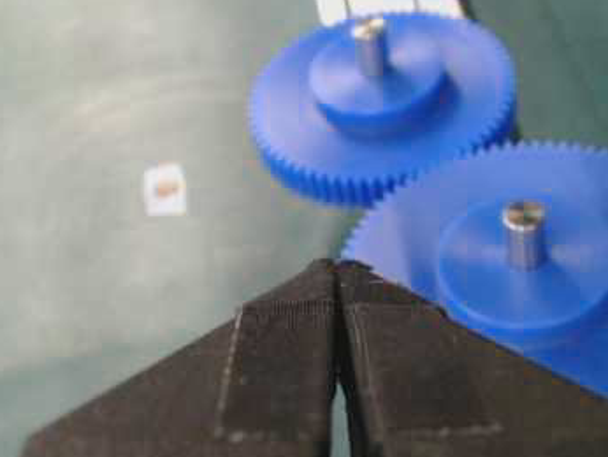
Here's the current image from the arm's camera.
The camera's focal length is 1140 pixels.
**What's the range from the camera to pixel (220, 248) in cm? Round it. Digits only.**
45

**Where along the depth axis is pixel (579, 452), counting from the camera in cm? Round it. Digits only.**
9

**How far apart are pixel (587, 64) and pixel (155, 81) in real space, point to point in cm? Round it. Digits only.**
20

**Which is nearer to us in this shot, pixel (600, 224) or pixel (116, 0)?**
pixel (600, 224)

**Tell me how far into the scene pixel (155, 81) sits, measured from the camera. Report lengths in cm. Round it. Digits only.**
54

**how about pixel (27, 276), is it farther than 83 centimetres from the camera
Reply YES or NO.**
NO

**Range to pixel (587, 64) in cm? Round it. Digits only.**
49

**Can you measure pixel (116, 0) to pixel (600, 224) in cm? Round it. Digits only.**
32

